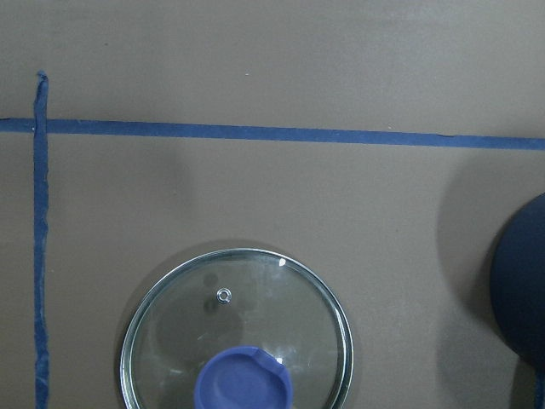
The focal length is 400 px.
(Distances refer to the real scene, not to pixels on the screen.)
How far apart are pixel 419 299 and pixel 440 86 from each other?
17.3 cm

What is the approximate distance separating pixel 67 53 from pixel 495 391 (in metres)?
0.431

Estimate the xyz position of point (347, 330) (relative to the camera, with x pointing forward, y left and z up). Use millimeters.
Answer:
(315, -59, -98)

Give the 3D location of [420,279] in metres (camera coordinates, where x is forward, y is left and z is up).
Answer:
(0.323, -0.120, -0.060)

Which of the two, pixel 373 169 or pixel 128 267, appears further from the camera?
pixel 373 169

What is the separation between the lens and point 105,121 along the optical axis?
28.4cm

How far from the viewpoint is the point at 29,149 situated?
0.912 feet

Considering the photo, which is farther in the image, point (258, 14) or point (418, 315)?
point (418, 315)

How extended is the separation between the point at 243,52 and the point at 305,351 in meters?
0.234

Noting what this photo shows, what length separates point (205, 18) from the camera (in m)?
0.291

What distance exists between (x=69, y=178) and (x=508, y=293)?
34.1 cm

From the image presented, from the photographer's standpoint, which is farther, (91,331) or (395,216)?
(395,216)

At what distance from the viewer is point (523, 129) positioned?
33.1 cm

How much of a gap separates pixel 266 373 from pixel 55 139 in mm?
218

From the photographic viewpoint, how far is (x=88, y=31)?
280 mm

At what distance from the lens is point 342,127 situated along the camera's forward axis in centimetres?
30.9

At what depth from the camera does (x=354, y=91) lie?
30.9 centimetres

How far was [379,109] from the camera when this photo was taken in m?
0.312

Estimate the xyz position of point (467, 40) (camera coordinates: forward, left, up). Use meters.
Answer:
(0.320, -0.158, 0.135)

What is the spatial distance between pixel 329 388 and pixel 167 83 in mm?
265

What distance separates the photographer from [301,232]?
1.010ft
